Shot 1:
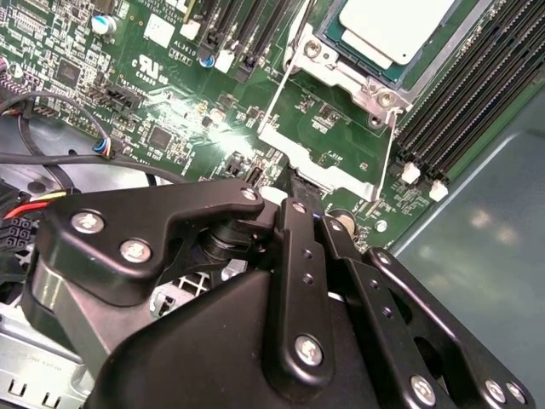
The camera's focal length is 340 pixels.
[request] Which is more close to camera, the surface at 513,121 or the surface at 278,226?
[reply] The surface at 278,226
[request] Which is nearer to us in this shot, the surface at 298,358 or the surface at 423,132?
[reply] The surface at 298,358
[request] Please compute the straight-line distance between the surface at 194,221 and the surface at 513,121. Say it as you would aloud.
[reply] Eighteen centimetres
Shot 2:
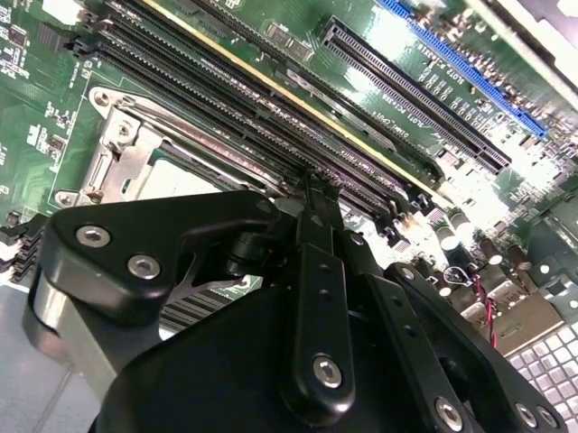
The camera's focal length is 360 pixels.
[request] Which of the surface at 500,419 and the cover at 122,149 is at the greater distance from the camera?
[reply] The cover at 122,149
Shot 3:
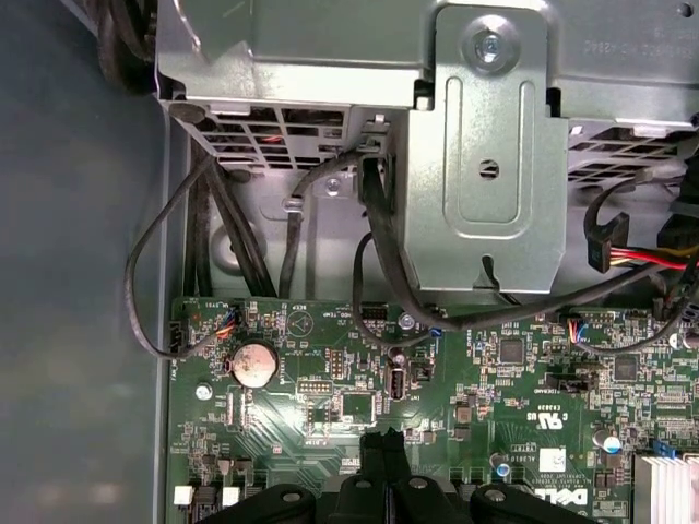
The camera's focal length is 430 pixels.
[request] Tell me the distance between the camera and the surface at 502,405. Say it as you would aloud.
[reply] Twenty-one centimetres
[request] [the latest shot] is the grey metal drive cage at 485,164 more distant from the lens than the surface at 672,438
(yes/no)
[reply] No
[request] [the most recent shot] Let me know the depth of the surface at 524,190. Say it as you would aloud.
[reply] Thirteen centimetres
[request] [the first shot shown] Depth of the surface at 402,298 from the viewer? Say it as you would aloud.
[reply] Eleven centimetres
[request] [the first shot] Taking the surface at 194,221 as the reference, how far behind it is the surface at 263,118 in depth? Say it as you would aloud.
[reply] Nine centimetres
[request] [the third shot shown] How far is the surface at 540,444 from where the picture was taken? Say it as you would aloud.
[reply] Twenty-one centimetres
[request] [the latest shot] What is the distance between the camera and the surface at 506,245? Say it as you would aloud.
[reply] Thirteen centimetres
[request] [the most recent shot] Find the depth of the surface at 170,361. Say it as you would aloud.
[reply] Twenty centimetres
